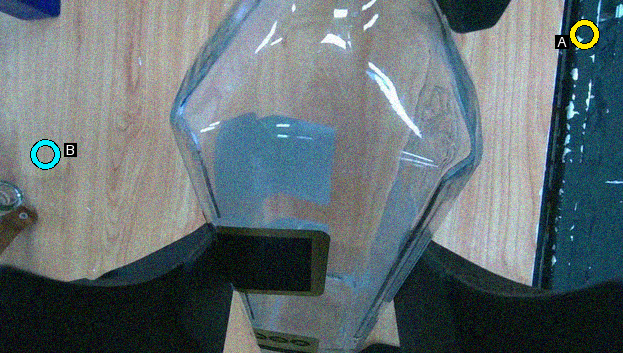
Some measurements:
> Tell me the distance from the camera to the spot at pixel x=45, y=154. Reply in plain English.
The photo places the spot at pixel x=45, y=154 at a depth of 35.6cm.
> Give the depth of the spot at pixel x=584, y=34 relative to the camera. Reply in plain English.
As far as I can tell, the spot at pixel x=584, y=34 is 19.9cm from the camera.
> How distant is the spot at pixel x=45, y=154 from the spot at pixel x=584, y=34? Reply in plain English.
The distance from the spot at pixel x=584, y=34 to the spot at pixel x=45, y=154 is 50.7cm.
